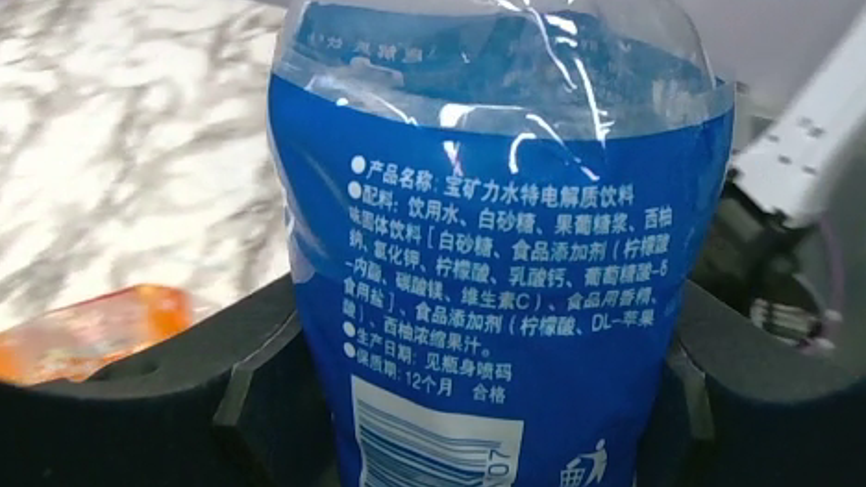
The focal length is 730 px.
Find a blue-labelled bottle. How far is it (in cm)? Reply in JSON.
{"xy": [500, 112], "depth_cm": 7.4}
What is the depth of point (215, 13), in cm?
81.7
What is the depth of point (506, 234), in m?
0.073
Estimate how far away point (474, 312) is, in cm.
7.6
